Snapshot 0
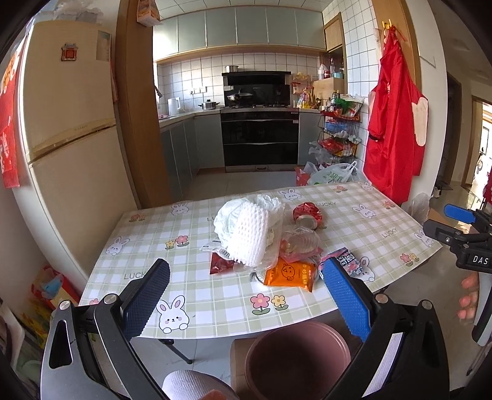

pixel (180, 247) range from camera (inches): 21.6
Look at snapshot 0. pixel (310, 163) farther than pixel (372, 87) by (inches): 28.8
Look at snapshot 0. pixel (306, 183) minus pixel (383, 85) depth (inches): 39.9
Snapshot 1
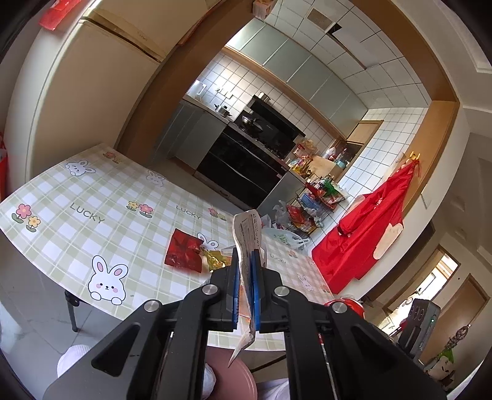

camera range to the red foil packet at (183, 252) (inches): 16.2
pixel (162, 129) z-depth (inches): 40.0
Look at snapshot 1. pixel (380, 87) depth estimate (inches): 58.9
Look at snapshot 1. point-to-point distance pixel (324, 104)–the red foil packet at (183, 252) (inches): 102.5
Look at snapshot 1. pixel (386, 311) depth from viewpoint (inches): 119.0
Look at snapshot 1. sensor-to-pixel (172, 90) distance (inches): 30.5
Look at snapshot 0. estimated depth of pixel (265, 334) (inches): 15.7
